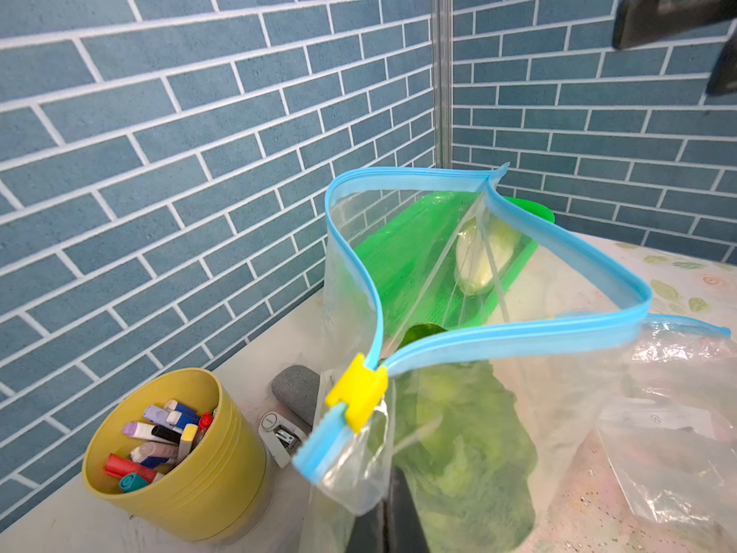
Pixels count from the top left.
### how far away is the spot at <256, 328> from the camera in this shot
58.7 cm

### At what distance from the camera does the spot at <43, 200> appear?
35.1 cm

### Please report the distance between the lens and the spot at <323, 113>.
56.4 cm

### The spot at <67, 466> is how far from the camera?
43.2 cm

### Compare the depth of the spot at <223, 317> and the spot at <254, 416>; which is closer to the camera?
the spot at <254, 416>

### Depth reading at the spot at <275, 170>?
52.9 cm

